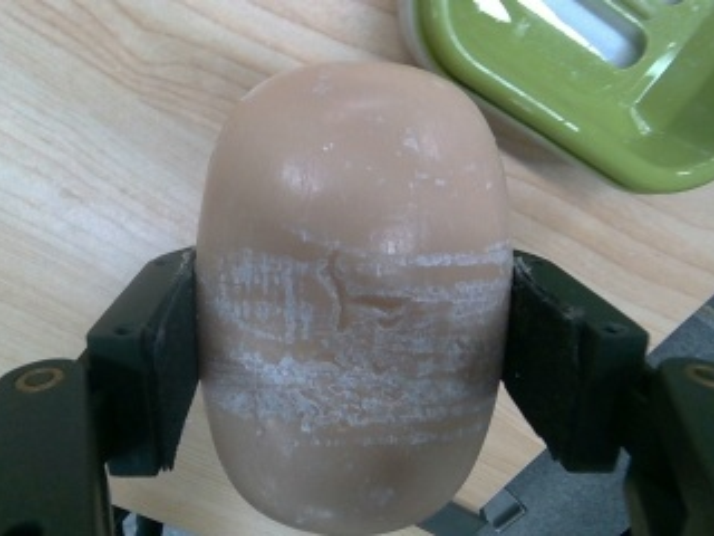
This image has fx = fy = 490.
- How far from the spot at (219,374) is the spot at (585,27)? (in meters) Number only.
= 0.132
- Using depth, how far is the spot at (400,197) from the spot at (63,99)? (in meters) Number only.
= 0.121
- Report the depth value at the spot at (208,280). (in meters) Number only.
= 0.082
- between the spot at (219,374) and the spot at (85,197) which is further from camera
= spot at (85,197)
